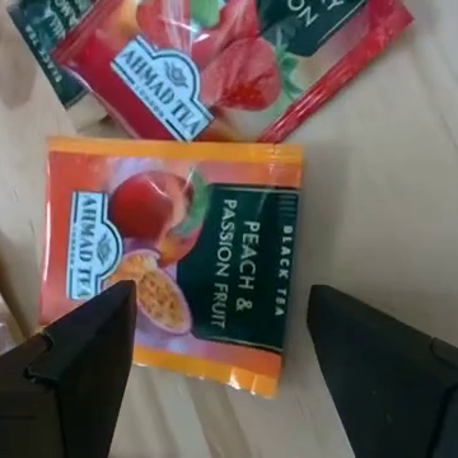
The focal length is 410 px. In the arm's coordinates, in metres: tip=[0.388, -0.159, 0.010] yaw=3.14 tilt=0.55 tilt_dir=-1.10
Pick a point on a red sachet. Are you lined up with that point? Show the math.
Red sachet: pixel (223, 57)
Where the gripper would land: (232, 304)
Gap right in the picture ≈ 0.001 m
Gap up in the picture ≈ 0.065 m
Picture right, in the arm's axes = (cos(yaw), sin(yaw)) = (cos(3.14), sin(3.14)) = (-1.000, 0.002)
Picture up, in the arm's axes = (-sin(yaw), cos(yaw)) = (-0.002, -1.000)
Move = gap right × picture right + gap up × picture up = 0.001 × (-1.000, 0.002) + 0.065 × (-0.002, -1.000) = (-0.001, -0.065) m
Target = tip + move = (0.388, -0.159) + (-0.001, -0.065) = (0.387, -0.224) m
Distance to move = √((-0.001)² + (-0.065)²) = 0.065 m
Lined up (within 0.02 m)? 0.065 ≥ 0.02, so no
